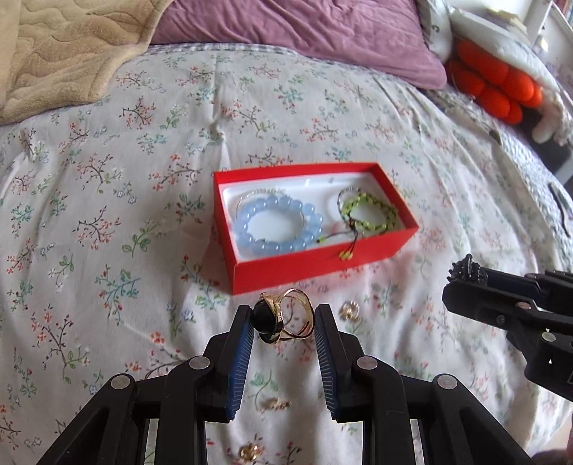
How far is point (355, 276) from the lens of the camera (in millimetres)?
254

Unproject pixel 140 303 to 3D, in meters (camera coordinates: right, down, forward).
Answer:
(-0.122, 0.053, 0.190)

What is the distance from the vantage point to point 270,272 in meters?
0.201

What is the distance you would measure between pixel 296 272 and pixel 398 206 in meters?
0.131

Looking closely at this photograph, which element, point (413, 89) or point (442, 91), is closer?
point (413, 89)

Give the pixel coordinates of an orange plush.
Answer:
(498, 86)

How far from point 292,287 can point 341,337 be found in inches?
5.49

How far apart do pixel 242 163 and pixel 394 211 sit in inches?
7.14

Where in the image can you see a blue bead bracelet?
(278, 227)

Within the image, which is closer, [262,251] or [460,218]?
[262,251]

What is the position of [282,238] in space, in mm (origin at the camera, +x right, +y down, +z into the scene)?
(-4, -1, 220)

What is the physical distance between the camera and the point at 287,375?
0.625 ft

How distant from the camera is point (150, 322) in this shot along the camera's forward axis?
7.26 inches

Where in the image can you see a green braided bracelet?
[369,215]

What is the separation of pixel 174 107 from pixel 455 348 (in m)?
0.472

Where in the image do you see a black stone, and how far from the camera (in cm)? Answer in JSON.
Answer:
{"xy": [264, 316], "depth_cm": 10.9}

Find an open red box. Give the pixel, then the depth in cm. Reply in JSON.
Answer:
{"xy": [315, 261], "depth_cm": 21.3}

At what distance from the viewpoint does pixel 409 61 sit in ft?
1.750

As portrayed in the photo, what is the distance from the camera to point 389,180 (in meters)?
0.263

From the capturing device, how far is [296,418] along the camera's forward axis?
171 mm

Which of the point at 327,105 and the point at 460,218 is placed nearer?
the point at 460,218

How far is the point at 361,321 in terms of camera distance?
0.745ft
